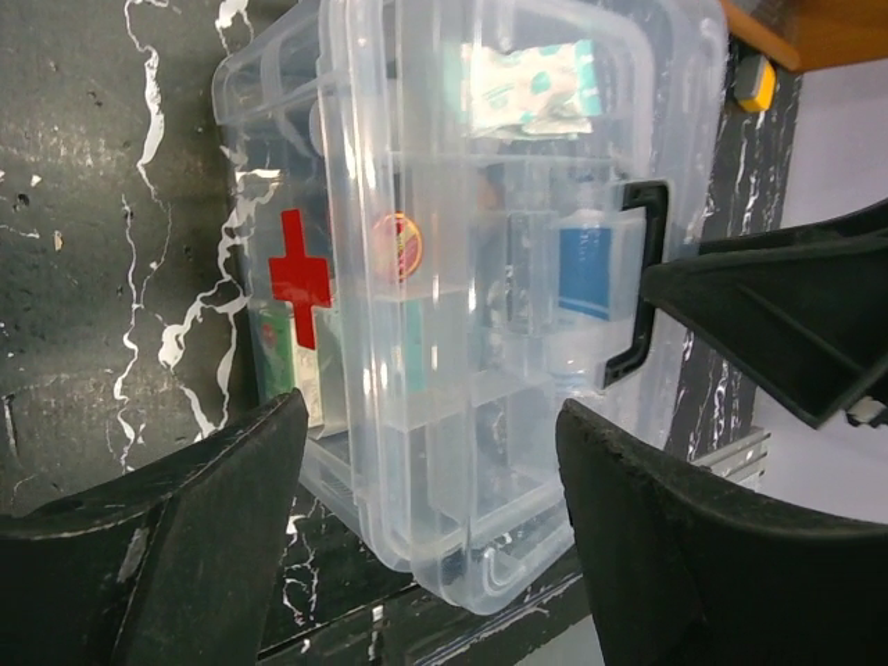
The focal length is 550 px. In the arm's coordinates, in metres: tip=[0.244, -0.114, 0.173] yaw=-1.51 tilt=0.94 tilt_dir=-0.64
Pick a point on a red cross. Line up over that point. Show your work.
Red cross: at (300, 280)
Spot straight below the gripper: (342, 373)
Offset right in the picture ≈ 0.012 m, ignoring height (the point only appears left of the landing spot because of the viewpoint)
Offset up in the picture ≈ 0.026 m
Picture right, in the arm's axes = (cos(yaw), sin(yaw)) = (cos(-1.51), sin(-1.51)) = (0.061, -0.998)
Picture up, in the arm's axes = (-sin(yaw), cos(yaw)) = (0.998, 0.061)
Move = offset right · picture right + offset up · picture up = 0.012 · (0.061, -0.998) + 0.026 · (0.998, 0.061) = (0.027, -0.010) m
Goal = tip + move = (0.244, -0.114) + (0.027, -0.010) = (0.271, -0.124) m
Distance to move = √(0.027² + (-0.010)²) = 0.029 m
Lined up to begin with (within 0.02 m)? 0.029 ≥ 0.02, so no
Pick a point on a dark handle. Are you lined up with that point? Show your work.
Dark handle: at (652, 193)
Spot straight below the gripper: (342, 373)
Offset right in the picture ≈ 0.109 m
Offset up in the picture ≈ 0.060 m
Picture right, in the arm's axes = (cos(yaw), sin(yaw)) = (cos(-1.51), sin(-1.51)) = (0.061, -0.998)
Picture up, in the arm's axes = (-sin(yaw), cos(yaw)) = (0.998, 0.061)
Move = offset right · picture right + offset up · picture up = 0.109 · (0.061, -0.998) + 0.060 · (0.998, 0.061) = (0.067, -0.105) m
Goal = tip + move = (0.244, -0.114) + (0.067, -0.105) = (0.311, -0.219) m
Distance to move = √(0.067² + (-0.105)²) = 0.125 m
Lined up (within 0.02 m)? 0.125 ≥ 0.02, so no
